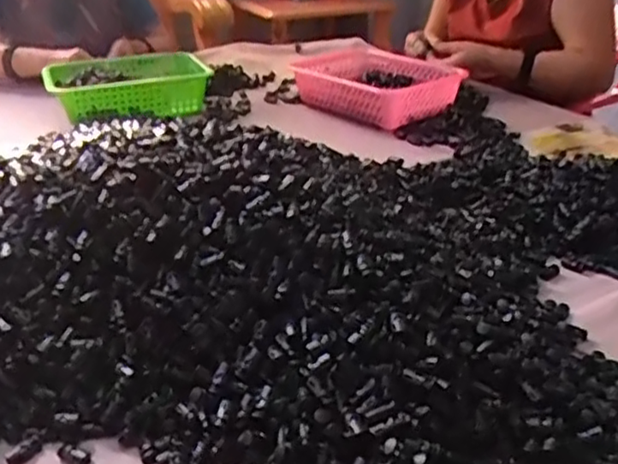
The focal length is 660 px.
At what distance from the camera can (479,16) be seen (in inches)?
55.81

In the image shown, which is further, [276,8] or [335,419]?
[276,8]

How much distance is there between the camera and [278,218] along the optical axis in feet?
2.058

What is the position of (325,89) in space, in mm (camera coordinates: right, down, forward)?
(31, -265, 1223)

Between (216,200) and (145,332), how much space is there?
14.7cm

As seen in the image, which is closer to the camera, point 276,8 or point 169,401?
point 169,401

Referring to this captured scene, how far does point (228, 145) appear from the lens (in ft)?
2.365

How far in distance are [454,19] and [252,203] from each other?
1.015 m

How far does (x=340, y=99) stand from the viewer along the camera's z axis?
121.1 cm

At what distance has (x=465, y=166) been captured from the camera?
0.985 meters

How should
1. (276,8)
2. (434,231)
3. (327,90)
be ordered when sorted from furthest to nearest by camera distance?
1. (276,8)
2. (327,90)
3. (434,231)

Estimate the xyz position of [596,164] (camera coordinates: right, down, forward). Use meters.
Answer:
(0.396, -0.093, 0.905)

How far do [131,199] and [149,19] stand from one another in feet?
3.534

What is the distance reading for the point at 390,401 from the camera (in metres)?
0.519

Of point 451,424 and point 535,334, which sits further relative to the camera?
point 535,334

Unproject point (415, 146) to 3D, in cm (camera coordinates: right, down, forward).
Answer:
(17.9, -14.3, 110.5)

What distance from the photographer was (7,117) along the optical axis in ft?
3.989

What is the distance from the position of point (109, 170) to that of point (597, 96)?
115.5 cm

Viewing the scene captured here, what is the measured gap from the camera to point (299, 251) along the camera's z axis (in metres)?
0.597

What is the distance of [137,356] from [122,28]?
122.0cm

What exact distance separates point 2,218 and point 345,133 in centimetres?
66.9

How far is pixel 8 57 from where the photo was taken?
4.527 feet

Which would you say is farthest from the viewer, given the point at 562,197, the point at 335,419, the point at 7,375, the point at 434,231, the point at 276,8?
the point at 276,8
